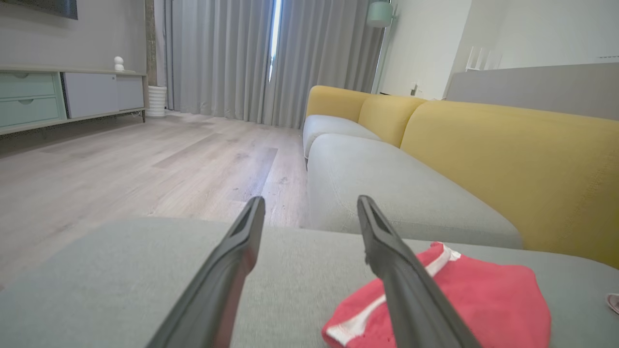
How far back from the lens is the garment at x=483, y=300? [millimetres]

271 mm

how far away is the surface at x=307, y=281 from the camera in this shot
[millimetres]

297 mm

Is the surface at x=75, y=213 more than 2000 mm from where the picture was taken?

no

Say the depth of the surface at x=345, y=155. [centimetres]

103.5 cm

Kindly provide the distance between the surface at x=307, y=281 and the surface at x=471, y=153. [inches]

38.7 in

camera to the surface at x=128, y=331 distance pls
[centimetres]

20.8 cm

